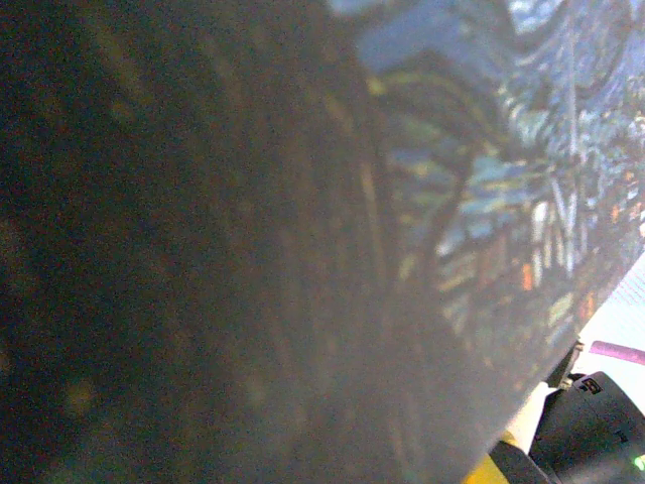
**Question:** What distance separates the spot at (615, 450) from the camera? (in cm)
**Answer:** 20.1 cm

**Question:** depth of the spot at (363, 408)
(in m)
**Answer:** 0.053 m

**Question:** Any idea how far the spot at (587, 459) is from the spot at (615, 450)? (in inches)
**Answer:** 0.6 in

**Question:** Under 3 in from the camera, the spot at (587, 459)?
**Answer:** No

